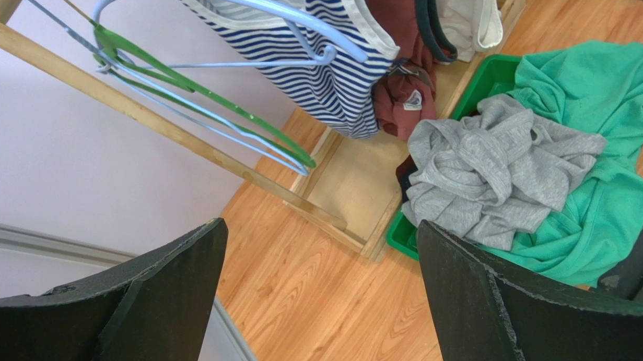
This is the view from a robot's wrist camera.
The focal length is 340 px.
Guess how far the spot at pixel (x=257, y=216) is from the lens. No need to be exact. 82 cm.
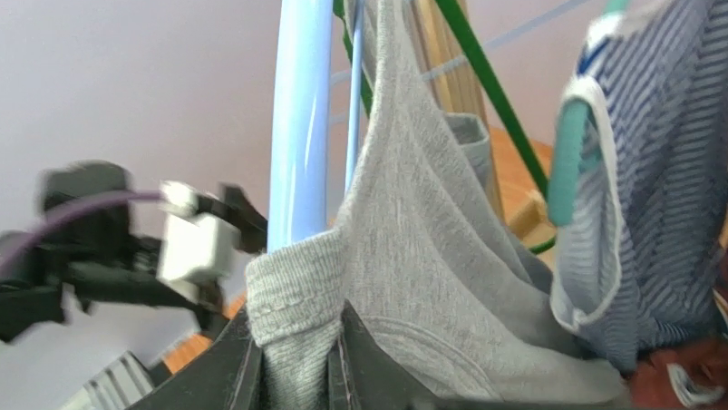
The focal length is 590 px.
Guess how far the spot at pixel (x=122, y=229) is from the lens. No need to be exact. 44 cm.
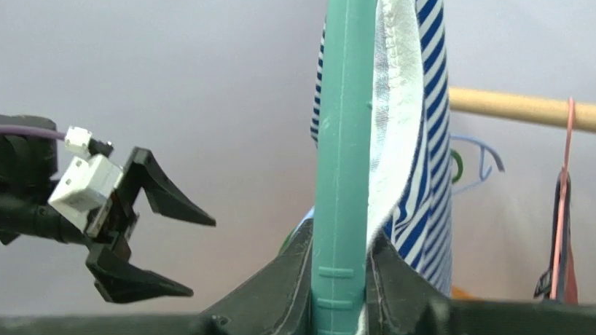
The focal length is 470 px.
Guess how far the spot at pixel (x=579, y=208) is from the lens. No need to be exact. 77 cm.
